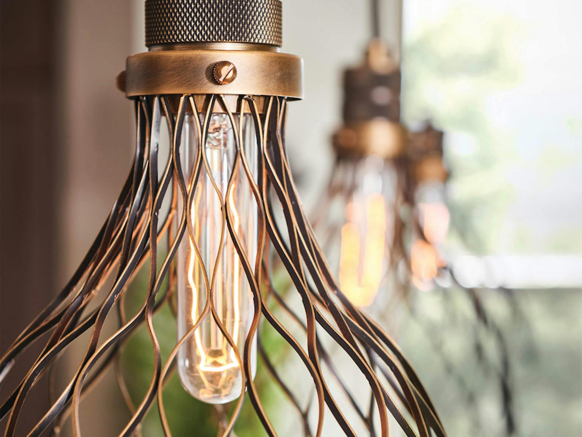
Now determine: the textured brass fitting at (x=203, y=79) or the brass lamp holder at (x=372, y=108), which is farther from the camera?
[a] the textured brass fitting [b] the brass lamp holder
[b]
Check the photo: how much farther is the point at (x=361, y=247) than the knurled metal cap at (x=371, y=94)?
[a] 0.095 m [b] 0.056 m
[a]
Determine whether the point at (x=221, y=67) or the point at (x=100, y=11) is closer to the camera.
[a] the point at (x=100, y=11) [b] the point at (x=221, y=67)
[b]
How much distance lies between the brass lamp holder at (x=372, y=108) and the textured brass fitting at (x=203, y=79), point to point?
[a] 0.056 m [b] 0.532 m [c] 0.119 m [d] 0.252 m
[d]
I'd like the distance from the camera to the point at (x=200, y=23).
[a] 0.700 m [b] 0.364 m
[b]
Kindly provide the distance between the point at (x=221, y=67) and the knurled metal cap at (x=371, y=94).
[a] 0.428 m [b] 0.252 m
[b]
